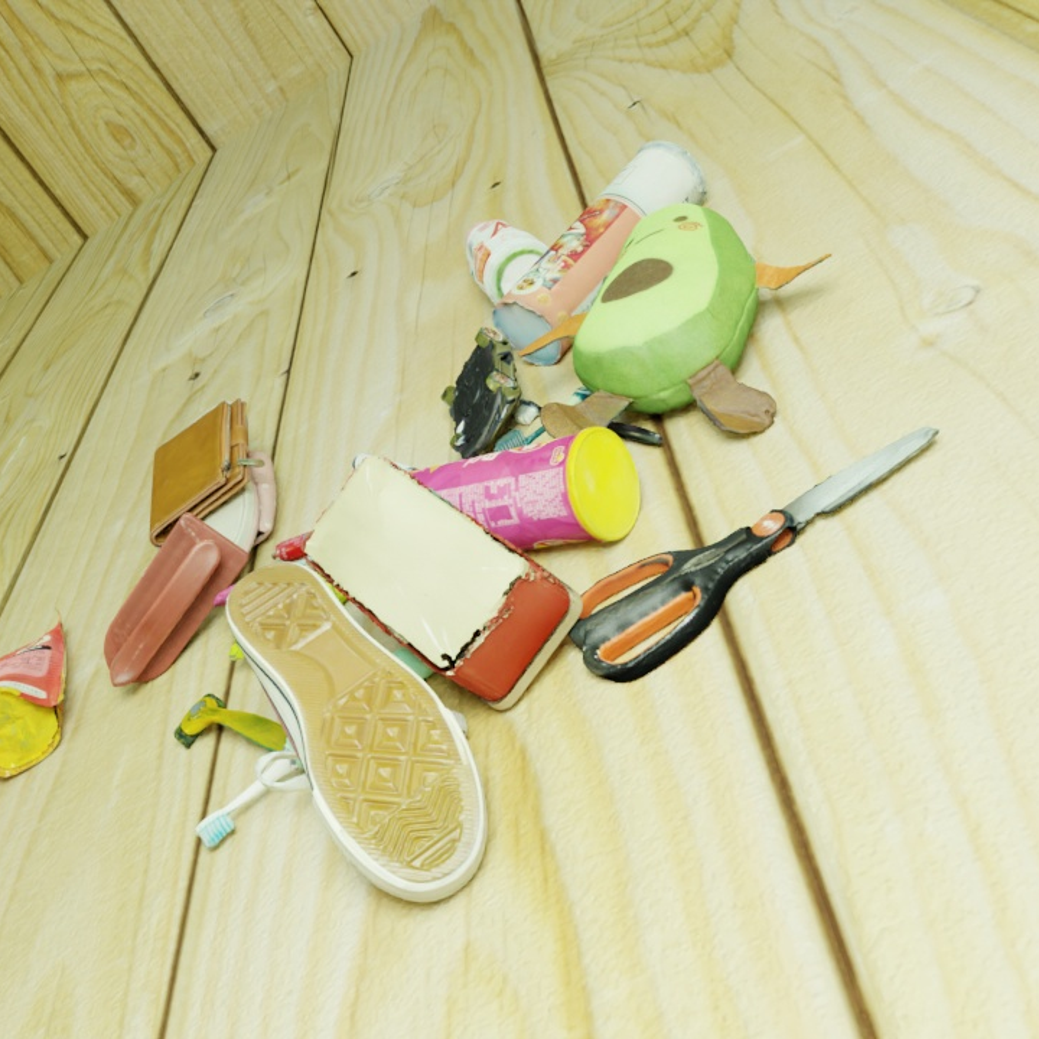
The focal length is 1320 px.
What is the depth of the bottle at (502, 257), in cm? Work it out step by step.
Opposite edges: (534, 235), (484, 294)
True span across the view ≈ 7.2 cm
Span in the image = √((534 - 484)² + (294 - 235)²) = 77 px
Depth = focal length · true span / span in the image = 1320 · 7.2 / 77 = 123.4 cm
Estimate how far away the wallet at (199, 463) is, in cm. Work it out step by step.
Opposite edges: (243, 401), (156, 544)
True span across the view ≈ 14.7 cm
Span in the image = √((243 - 156)² + (544 - 401)²) = 167 px
Depth = focal length · true span / span in the image = 1320 · 14.7 / 167 = 116.2 cm
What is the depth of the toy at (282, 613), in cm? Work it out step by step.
Opposite edges: (226, 613), (351, 613)
True span across the view ≈ 9.3 cm
Span in the image = 351 - 226 = 125 px
Depth = focal length · true span / span in the image = 1320 · 9.3 / 125 = 98.2 cm
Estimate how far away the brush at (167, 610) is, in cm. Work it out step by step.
Opposite edges: (218, 532), (116, 686)
True span across the view ≈ 14.7 cm
Span in the image = √((218 - 116)² + (686 - 532)²) = 185 px
Depth = focal length · true span / span in the image = 1320 · 14.7 / 185 = 104.9 cm
